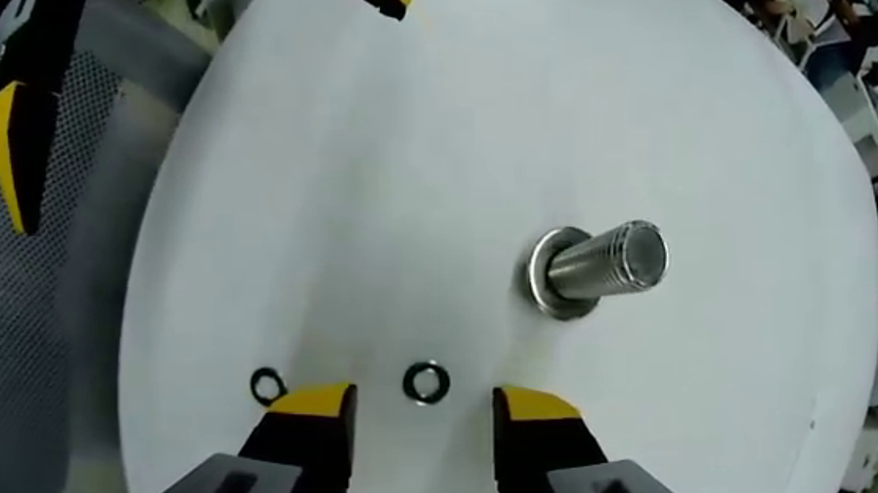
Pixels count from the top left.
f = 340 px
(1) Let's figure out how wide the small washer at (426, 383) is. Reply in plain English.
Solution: About 0.8 inches.
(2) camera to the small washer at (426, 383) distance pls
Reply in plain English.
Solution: 5.1 inches from the camera.
